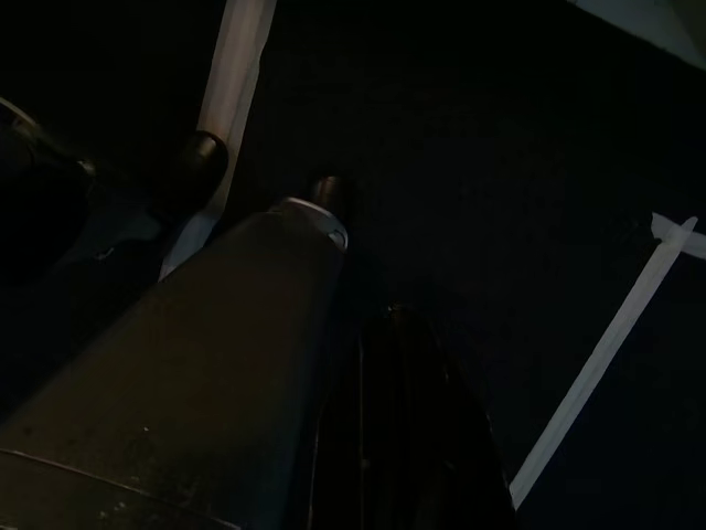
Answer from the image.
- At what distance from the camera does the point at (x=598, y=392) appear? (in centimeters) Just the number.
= 69.3
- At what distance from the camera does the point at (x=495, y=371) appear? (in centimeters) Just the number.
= 68.5
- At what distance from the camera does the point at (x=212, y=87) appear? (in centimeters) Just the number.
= 59.5
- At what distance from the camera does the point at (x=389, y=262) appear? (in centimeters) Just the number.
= 64.7
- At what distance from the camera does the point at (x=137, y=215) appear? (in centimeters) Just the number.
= 48.8
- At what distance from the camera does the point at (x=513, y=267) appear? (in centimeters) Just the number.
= 64.6
